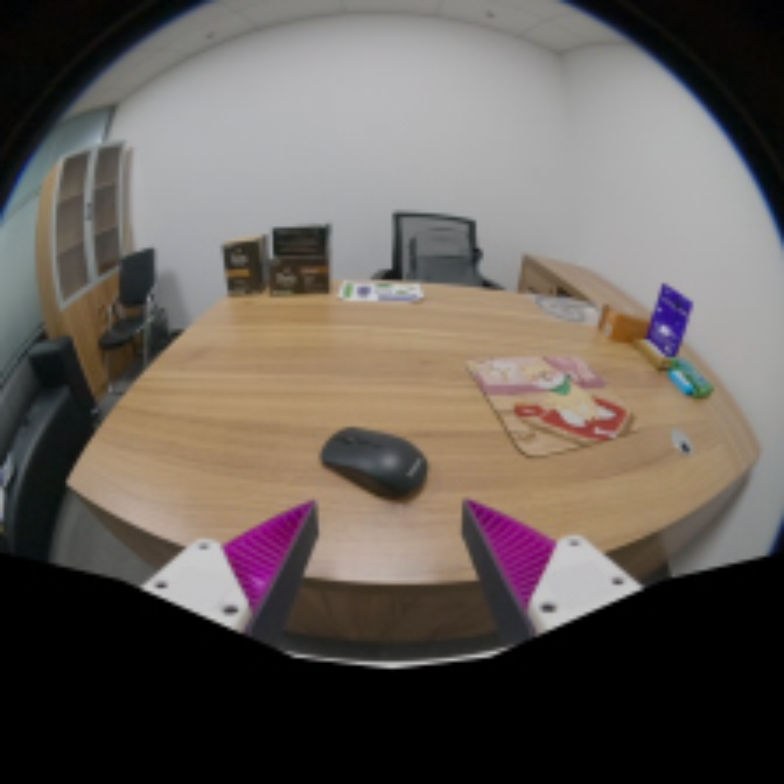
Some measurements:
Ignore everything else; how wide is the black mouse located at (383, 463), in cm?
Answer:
Roughly 5.2 cm.
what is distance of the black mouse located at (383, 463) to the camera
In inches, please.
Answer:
Roughly 11.0 in.
